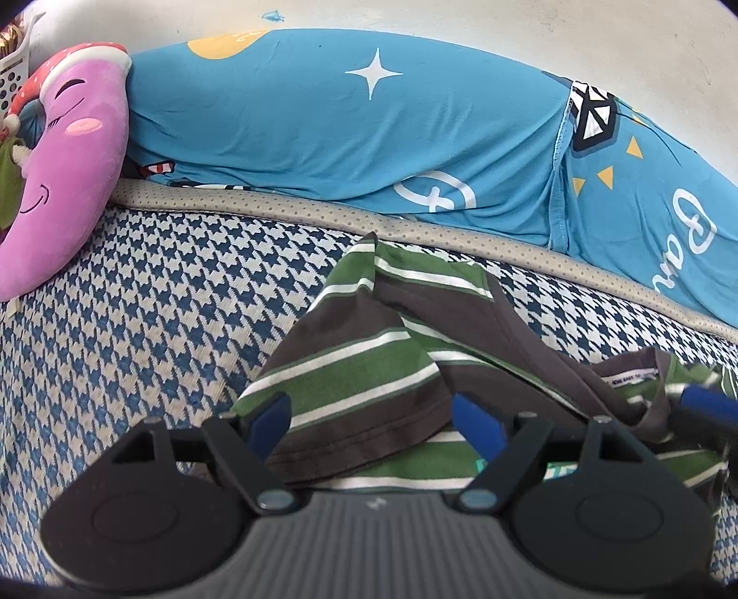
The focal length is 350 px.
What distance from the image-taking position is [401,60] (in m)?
0.24

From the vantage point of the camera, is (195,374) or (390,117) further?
(390,117)

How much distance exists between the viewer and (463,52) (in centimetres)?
23.8

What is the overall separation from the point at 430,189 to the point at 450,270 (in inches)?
4.11

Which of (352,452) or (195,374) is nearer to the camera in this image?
(352,452)

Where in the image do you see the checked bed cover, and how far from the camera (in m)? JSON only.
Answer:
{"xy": [152, 295], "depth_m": 0.245}

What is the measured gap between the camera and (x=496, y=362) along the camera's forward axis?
207 millimetres

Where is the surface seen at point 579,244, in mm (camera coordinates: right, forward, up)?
(201, 293, 72)

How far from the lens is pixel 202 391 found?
20.5 cm

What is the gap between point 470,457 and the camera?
0.626ft

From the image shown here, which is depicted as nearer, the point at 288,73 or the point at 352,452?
the point at 352,452

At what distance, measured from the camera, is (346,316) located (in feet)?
0.72

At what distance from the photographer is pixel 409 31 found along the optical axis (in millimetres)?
274

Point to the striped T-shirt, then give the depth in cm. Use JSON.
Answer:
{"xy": [364, 368], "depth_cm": 20.2}

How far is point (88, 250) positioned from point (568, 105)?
496 millimetres

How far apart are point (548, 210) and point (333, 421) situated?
0.871 ft

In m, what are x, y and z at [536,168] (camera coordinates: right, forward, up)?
(0.145, 0.266, 0.135)

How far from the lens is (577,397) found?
0.600 ft

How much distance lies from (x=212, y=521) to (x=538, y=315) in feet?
0.89

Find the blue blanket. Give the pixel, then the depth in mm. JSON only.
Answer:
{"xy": [323, 129], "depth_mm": 287}
